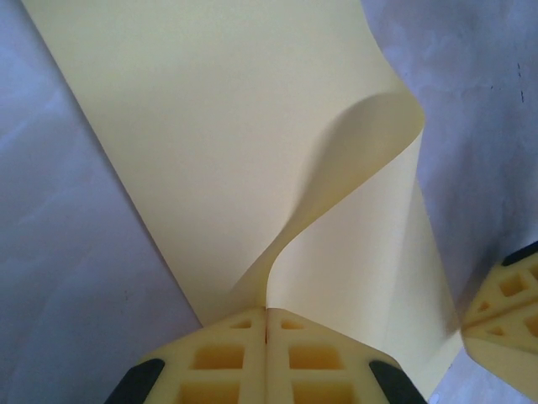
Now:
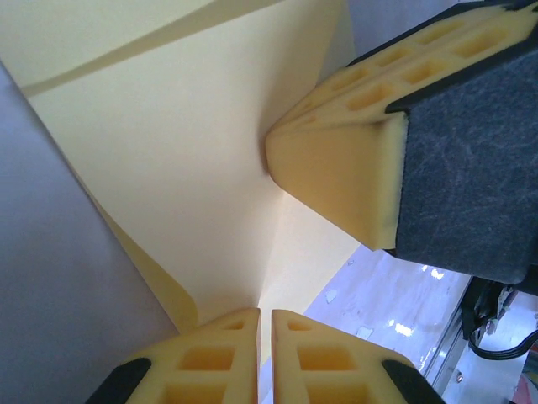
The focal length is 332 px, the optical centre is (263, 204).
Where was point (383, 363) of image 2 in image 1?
on the gripper
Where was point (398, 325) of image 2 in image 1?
out of view
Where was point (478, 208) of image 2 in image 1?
out of view
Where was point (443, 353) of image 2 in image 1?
out of view
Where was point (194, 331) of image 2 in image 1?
on the gripper
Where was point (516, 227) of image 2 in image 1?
out of view
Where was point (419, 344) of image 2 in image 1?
out of view
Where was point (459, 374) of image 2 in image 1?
out of view
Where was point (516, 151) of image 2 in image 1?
out of view
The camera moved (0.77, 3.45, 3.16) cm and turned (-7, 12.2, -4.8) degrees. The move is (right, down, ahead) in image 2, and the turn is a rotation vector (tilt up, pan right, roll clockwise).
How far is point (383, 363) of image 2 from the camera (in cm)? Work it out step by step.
Match in image 1: it moves with the camera, so can't triangulate
Depth by eye: about 6.3 cm
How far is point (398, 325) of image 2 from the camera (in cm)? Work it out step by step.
Match in image 1: out of view, so can't triangulate
Depth by eye: about 18.6 cm
